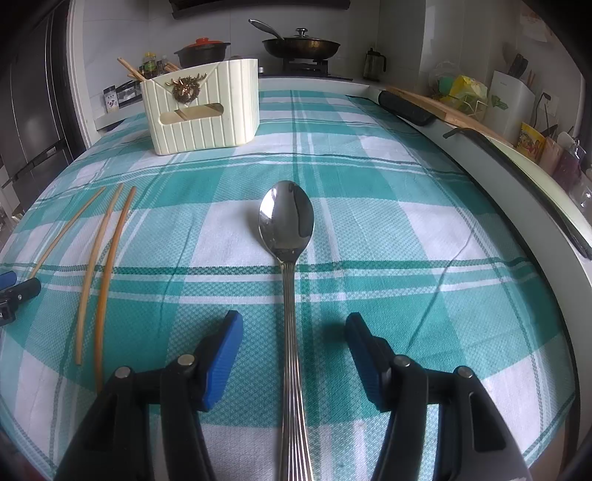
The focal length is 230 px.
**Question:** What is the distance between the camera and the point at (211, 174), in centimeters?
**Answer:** 23.2

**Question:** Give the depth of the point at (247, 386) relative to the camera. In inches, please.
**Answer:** 3.9

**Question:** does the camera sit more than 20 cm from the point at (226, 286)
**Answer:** No.

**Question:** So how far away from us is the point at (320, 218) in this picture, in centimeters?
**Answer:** 18.3

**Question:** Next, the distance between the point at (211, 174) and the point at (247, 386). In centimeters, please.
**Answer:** 21.7

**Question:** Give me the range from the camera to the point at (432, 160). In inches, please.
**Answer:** 11.3

